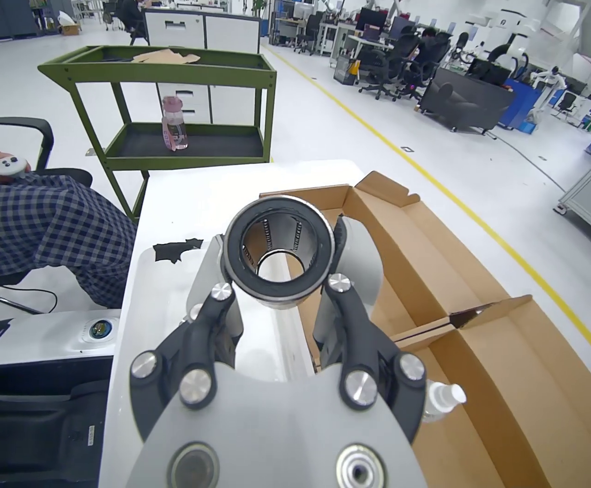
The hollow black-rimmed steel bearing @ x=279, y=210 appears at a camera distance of eleven centimetres.
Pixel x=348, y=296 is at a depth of eight centimetres.
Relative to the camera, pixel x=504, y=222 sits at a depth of one hundred fifty-four centimetres.
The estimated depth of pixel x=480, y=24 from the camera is two hundred sixty-four centimetres.
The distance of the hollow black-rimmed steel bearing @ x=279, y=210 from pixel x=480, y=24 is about four hundred sixty-nine centimetres.
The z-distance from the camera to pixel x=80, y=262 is forty-eight centimetres.
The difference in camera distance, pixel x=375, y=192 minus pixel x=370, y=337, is forty-four centimetres.
